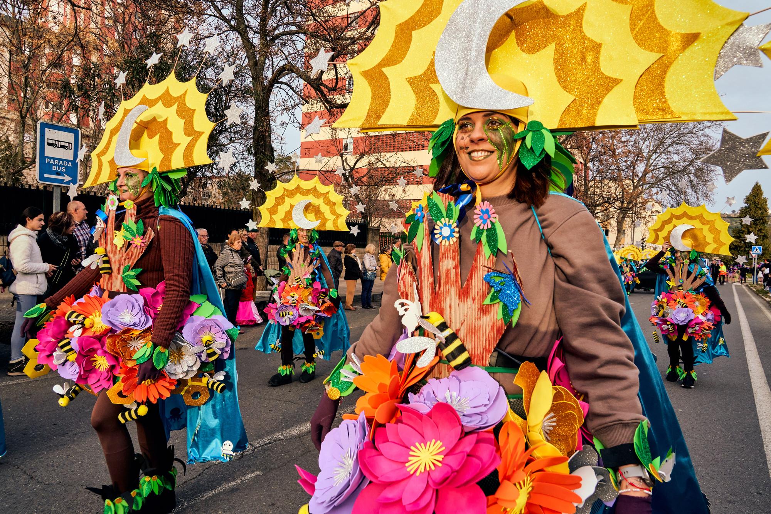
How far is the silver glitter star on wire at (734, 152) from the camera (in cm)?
187.1
